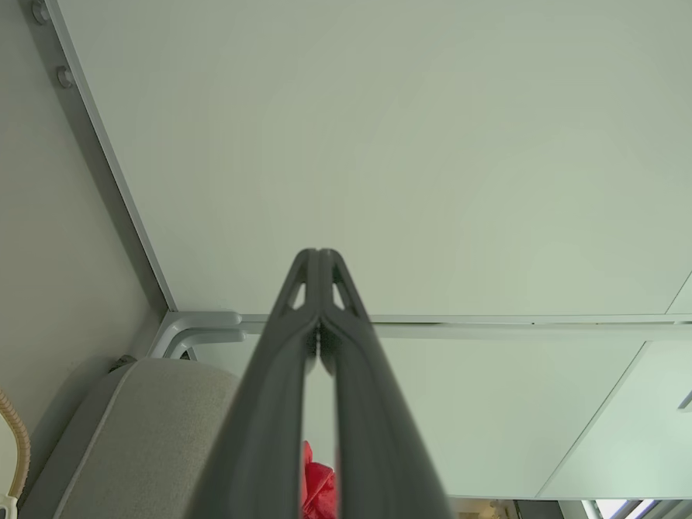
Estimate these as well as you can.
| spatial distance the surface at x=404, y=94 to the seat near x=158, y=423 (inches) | 27.5 |
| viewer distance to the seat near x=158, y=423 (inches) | 24.2 |
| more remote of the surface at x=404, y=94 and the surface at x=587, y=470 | surface at x=587, y=470 |
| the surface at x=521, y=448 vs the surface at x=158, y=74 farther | surface at x=521, y=448 |
